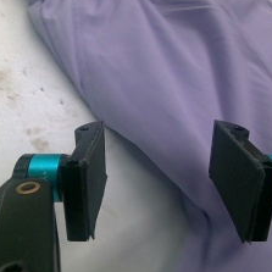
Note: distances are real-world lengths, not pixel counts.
How far is the spot at [53, 80] located from the spot at [15, 137]? Tell me briefly.
Answer: Estimated: 0.046m.
Estimate the real-world distance between the spot at [101, 238] and the spot at [194, 192]. Tell me briefly.
Answer: Looks like 0.050m.
Out of the spot at [246, 148] and the spot at [194, 192], which one is the farther away? Tell me briefly.
Answer: The spot at [194, 192], I'd say.
which one is more distant the spot at [123, 210] or the spot at [53, 80]
Answer in a sentence.
Answer: It's the spot at [53, 80].
Measured from the camera, is the spot at [42, 67] farther than the spot at [101, 238]? True or false?
Answer: True
Work out how far the spot at [15, 137] is from the camera's viewpoint. Tell me briefly.
Answer: 0.134m.
Using depth, how far is the spot at [123, 210] from the spot at [42, 67]? Tell me briefly.
Answer: About 0.102m, straight-line.
